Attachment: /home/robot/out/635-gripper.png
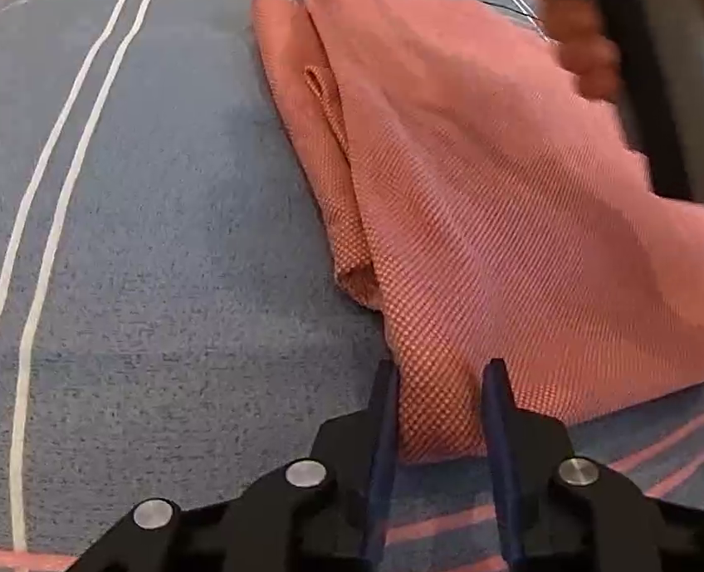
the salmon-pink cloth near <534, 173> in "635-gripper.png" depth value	195 mm
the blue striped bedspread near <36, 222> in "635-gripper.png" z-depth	137 mm
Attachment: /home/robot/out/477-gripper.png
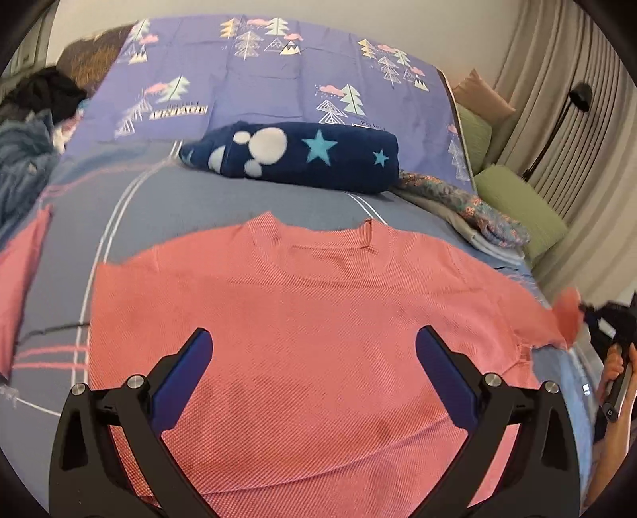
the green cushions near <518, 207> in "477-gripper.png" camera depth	823 mm
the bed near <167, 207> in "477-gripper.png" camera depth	226 mm
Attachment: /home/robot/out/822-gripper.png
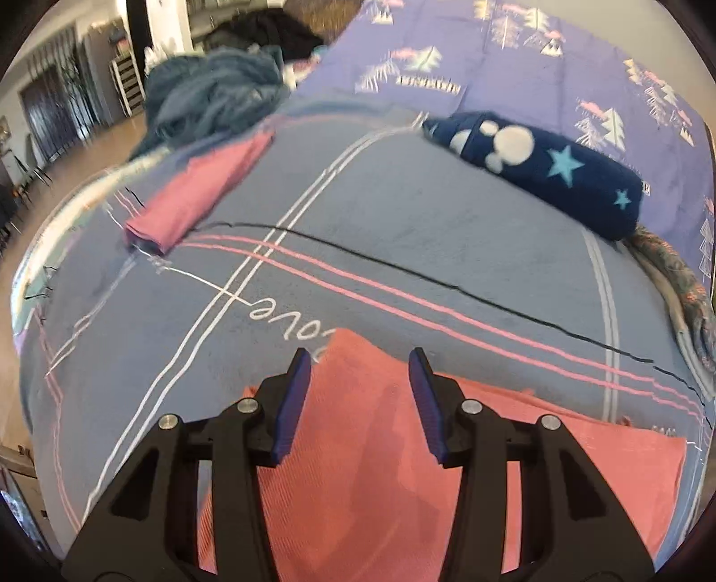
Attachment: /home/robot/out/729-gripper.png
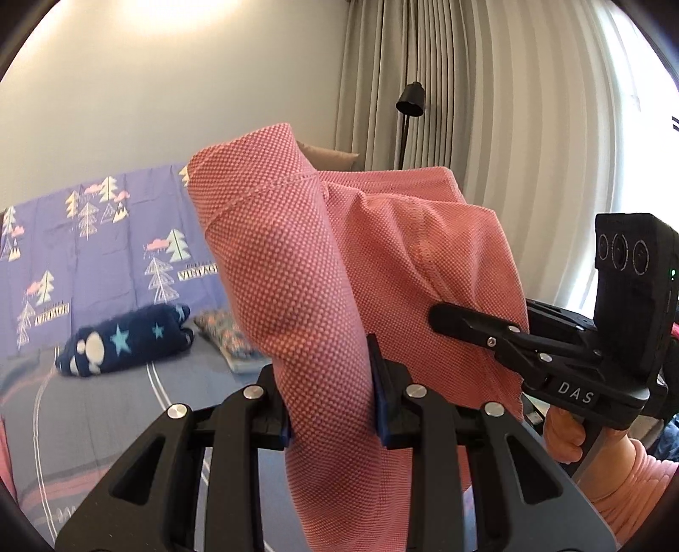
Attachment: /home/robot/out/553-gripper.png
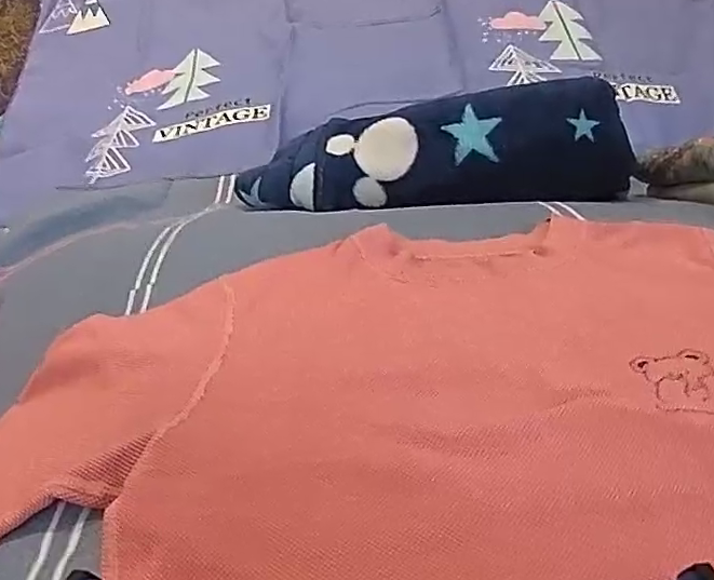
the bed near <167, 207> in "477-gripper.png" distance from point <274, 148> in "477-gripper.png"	190 mm
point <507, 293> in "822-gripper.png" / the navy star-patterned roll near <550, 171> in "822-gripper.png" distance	233 mm
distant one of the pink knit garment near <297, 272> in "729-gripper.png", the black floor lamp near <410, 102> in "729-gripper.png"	the black floor lamp
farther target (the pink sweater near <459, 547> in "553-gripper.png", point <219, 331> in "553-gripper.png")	point <219, 331> in "553-gripper.png"
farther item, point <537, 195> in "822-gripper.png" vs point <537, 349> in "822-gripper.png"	point <537, 195> in "822-gripper.png"
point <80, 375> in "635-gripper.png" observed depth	116 mm
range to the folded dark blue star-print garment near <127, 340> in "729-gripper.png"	391 mm
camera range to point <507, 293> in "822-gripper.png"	188 mm
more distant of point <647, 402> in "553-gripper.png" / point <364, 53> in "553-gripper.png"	point <364, 53> in "553-gripper.png"
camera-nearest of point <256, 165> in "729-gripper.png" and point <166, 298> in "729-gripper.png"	point <256, 165> in "729-gripper.png"
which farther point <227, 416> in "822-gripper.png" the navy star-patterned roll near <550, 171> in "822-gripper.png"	the navy star-patterned roll near <550, 171> in "822-gripper.png"
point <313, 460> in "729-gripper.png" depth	76 mm
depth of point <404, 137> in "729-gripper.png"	1214 mm
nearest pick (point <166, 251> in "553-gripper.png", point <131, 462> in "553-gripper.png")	point <131, 462> in "553-gripper.png"
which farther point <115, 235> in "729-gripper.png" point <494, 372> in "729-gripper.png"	point <115, 235> in "729-gripper.png"
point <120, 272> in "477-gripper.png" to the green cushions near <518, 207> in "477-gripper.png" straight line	1297 mm
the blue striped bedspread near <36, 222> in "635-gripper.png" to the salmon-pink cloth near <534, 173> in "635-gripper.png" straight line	185 mm
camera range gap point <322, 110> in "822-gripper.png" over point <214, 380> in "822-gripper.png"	328 mm
